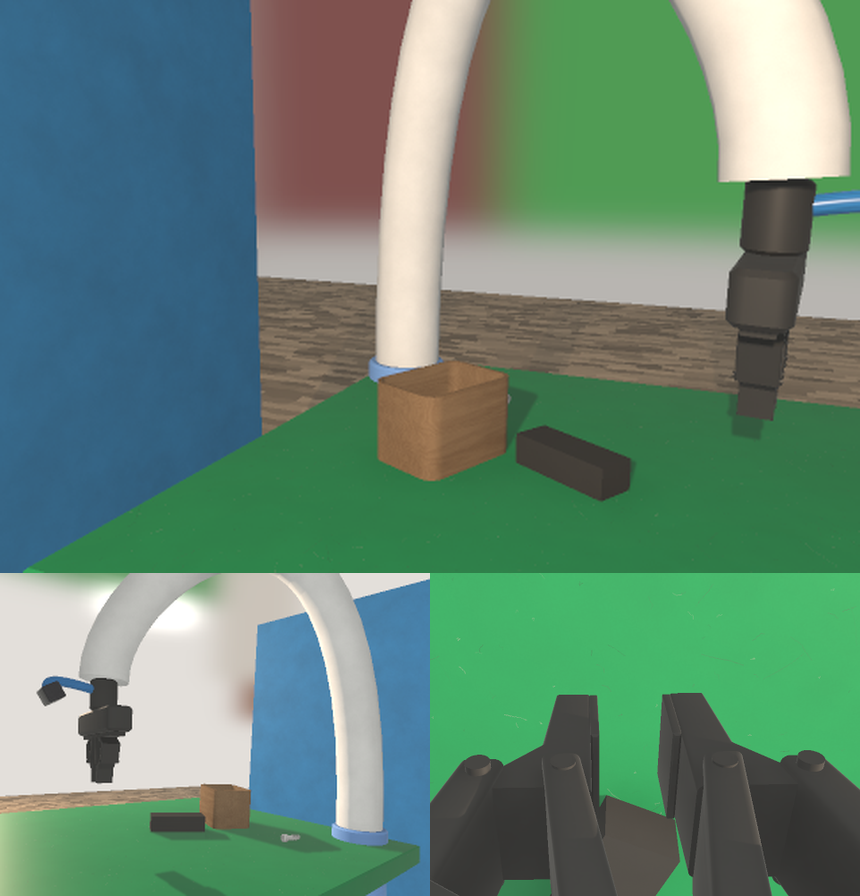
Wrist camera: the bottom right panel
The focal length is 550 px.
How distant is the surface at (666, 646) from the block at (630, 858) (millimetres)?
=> 88
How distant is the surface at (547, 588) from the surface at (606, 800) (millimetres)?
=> 95
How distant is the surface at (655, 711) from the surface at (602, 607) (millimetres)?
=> 48
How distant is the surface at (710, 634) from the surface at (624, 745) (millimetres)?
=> 58
